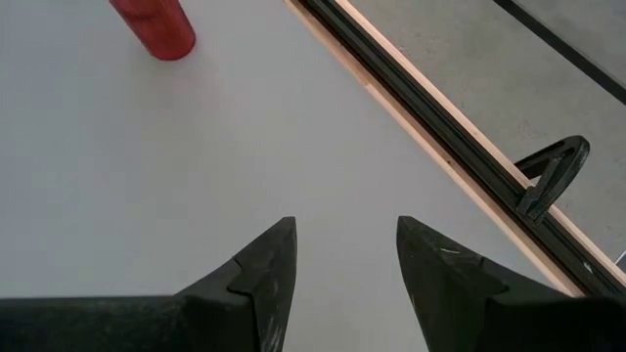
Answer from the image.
(1) The spot at (525,226) to the spot at (605,169), how far in cm?
Solution: Close to 140.1 cm.
(2) Which one is closer to the lens, the spot at (488,129) or the spot at (525,226), in this image?
Solution: That would be the spot at (525,226).
(3) Need to know the nearer one: the spot at (272,161) or the spot at (605,169).
Solution: The spot at (272,161) sits closer.
(4) Between the spot at (250,337) and the spot at (395,145), which is at greater depth?
Solution: The spot at (395,145).
